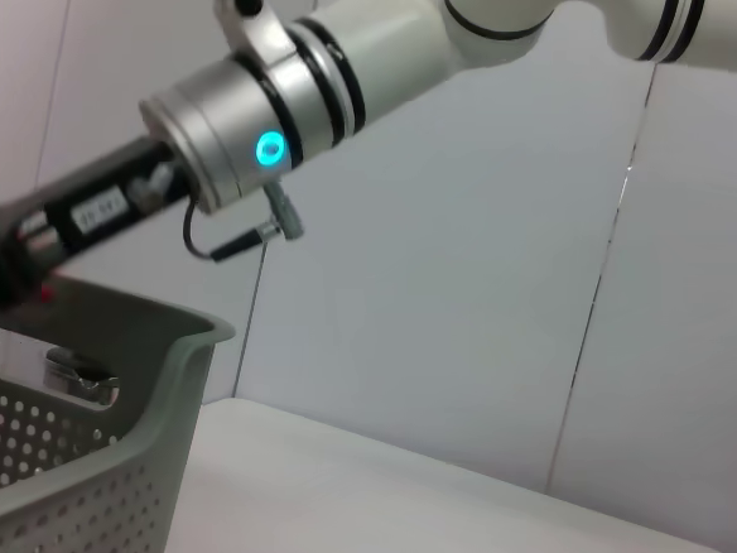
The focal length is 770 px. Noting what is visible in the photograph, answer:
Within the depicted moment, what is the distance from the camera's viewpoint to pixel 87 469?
0.25 m

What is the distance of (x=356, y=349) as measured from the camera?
919mm

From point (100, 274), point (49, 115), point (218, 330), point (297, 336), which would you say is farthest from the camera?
point (297, 336)

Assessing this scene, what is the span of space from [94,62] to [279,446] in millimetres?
420

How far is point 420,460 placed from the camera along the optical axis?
86.8cm

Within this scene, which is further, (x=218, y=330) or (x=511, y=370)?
(x=511, y=370)

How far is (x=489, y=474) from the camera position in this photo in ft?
2.92

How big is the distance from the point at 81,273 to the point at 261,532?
0.26 m

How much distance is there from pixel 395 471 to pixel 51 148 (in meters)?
0.47

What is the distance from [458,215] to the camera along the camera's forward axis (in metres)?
0.89

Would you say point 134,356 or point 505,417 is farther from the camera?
point 505,417

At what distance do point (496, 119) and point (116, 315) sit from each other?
0.59 metres

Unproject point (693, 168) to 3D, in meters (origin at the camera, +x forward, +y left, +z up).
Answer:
(0.832, -0.345, 0.115)

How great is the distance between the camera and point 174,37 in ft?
2.27

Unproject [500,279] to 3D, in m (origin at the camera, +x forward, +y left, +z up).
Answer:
(0.879, -0.150, -0.004)

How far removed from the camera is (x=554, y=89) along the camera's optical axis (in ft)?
2.82

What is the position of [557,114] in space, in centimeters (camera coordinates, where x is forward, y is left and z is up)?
(86.1, -20.8, 18.0)

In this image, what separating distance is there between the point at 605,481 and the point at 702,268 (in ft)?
0.84

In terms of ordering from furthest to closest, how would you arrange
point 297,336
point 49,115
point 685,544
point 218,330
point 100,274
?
point 297,336 > point 685,544 > point 100,274 > point 49,115 > point 218,330

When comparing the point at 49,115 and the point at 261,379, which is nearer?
the point at 49,115

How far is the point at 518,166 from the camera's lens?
0.87 metres

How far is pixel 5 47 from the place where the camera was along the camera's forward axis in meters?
0.52

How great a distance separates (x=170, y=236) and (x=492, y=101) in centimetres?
38.9
